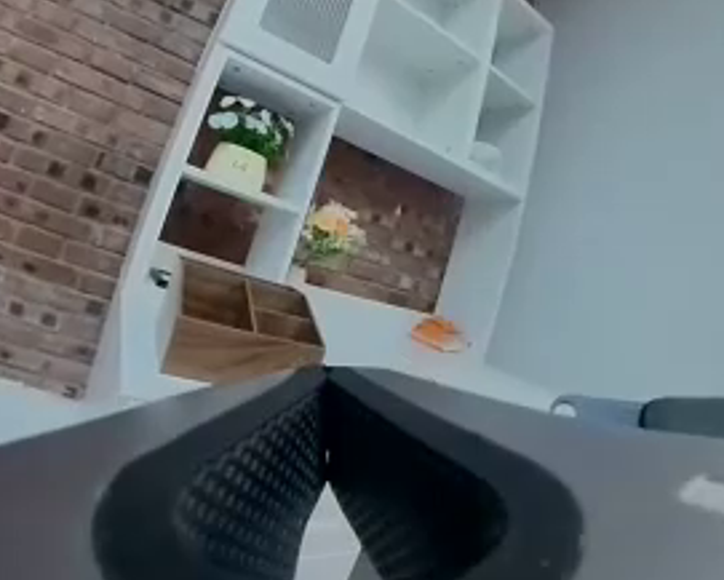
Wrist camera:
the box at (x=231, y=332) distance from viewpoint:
46.0 centimetres
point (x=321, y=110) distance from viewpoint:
82.1 centimetres
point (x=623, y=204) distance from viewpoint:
127.0 centimetres
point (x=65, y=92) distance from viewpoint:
72.4 centimetres
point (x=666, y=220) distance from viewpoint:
115.3 centimetres
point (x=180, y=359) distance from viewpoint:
43.8 centimetres
